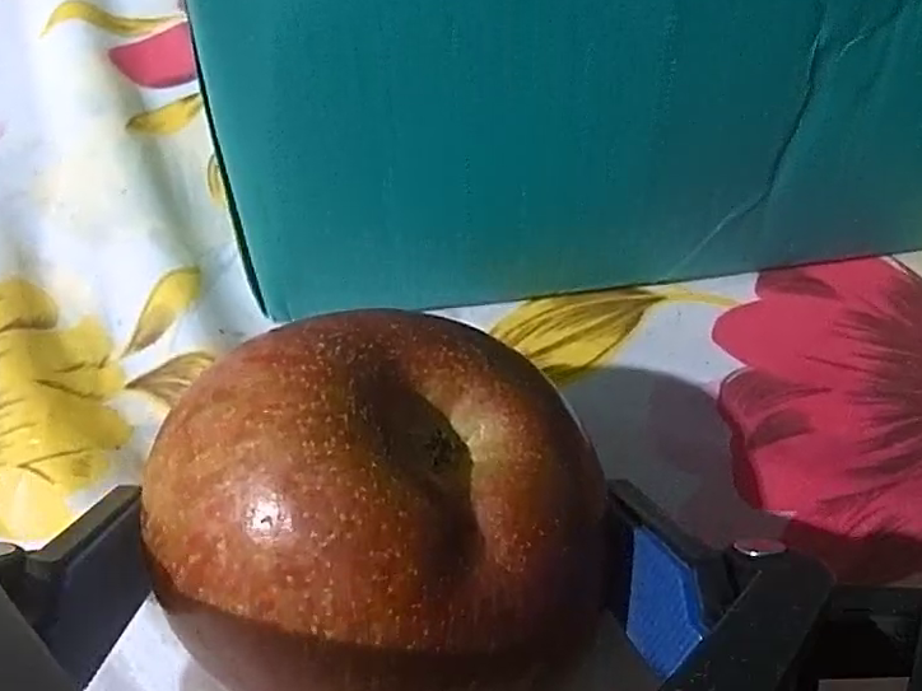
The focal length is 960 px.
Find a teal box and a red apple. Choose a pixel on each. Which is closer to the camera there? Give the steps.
Teal box: pixel (619, 45), depth ≈ 14.4 cm
Red apple: pixel (364, 516), depth ≈ 10.4 cm
Comparison: 10.4 < 14.4
Closer to the camera: red apple
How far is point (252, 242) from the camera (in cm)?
17.5
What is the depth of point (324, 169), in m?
0.161
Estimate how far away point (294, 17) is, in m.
0.138
